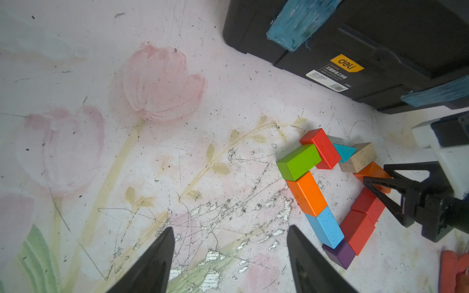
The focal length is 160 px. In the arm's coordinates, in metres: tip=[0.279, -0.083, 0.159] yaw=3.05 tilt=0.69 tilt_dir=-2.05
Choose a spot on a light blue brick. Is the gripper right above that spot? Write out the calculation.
Light blue brick: pixel (325, 225)
Where the gripper would land: (201, 197)
Error right in the image ≈ 0.187 m
Error up in the image ≈ -0.043 m
Image right, in the arm's axes = (cos(yaw), sin(yaw)) = (cos(3.05), sin(3.05)) = (-0.996, 0.091)
Image up, in the arm's axes = (-sin(yaw), cos(yaw)) = (-0.091, -0.996)
Move = error right × image right + error up × image up = 0.187 × (-0.996, 0.091) + (-0.043) × (-0.091, -0.996) = (-0.182, 0.060) m
Target = tip + move = (0.279, -0.083) + (-0.182, 0.060) = (0.097, -0.023) m
Length of the move = √((-0.182)² + 0.060²) = 0.192 m
Lined up (within 0.02 m)? 0.192 ≥ 0.02, so no
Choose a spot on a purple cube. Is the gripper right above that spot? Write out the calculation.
Purple cube: pixel (341, 254)
Where the gripper would land: (201, 197)
Error right in the image ≈ 0.213 m
Error up in the image ≈ -0.086 m
Image right, in the arm's axes = (cos(yaw), sin(yaw)) = (cos(3.05), sin(3.05)) = (-0.996, 0.091)
Image up, in the arm's axes = (-sin(yaw), cos(yaw)) = (-0.091, -0.996)
Move = error right × image right + error up × image up = 0.213 × (-0.996, 0.091) + (-0.086) × (-0.091, -0.996) = (-0.204, 0.105) m
Target = tip + move = (0.279, -0.083) + (-0.204, 0.105) = (0.075, 0.022) m
Length of the move = √((-0.204)² + 0.105²) = 0.229 m
Lined up (within 0.02 m)? 0.229 ≥ 0.02, so no
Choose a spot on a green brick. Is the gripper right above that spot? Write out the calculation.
Green brick: pixel (295, 164)
Where the gripper would land: (201, 197)
Error right in the image ≈ 0.137 m
Error up in the image ≈ 0.045 m
Image right, in the arm's axes = (cos(yaw), sin(yaw)) = (cos(3.05), sin(3.05)) = (-0.996, 0.091)
Image up, in the arm's axes = (-sin(yaw), cos(yaw)) = (-0.091, -0.996)
Move = error right × image right + error up × image up = 0.137 × (-0.996, 0.091) + 0.045 × (-0.091, -0.996) = (-0.141, -0.032) m
Target = tip + move = (0.279, -0.083) + (-0.141, -0.032) = (0.138, -0.115) m
Length of the move = √((-0.141)² + (-0.032)²) = 0.145 m
Lined up (within 0.02 m)? 0.145 ≥ 0.02, so no
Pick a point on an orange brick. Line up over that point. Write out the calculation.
Orange brick: pixel (305, 189)
Where the gripper would land: (201, 197)
Error right in the image ≈ 0.153 m
Error up in the image ≈ 0.008 m
Image right, in the arm's axes = (cos(yaw), sin(yaw)) = (cos(3.05), sin(3.05)) = (-0.996, 0.091)
Image up, in the arm's axes = (-sin(yaw), cos(yaw)) = (-0.091, -0.996)
Move = error right × image right + error up × image up = 0.153 × (-0.996, 0.091) + 0.008 × (-0.091, -0.996) = (-0.153, 0.006) m
Target = tip + move = (0.279, -0.083) + (-0.153, 0.006) = (0.126, -0.077) m
Length of the move = √((-0.153)² + 0.006²) = 0.153 m
Lined up to begin with (within 0.02 m)? 0.153 ≥ 0.02, so no
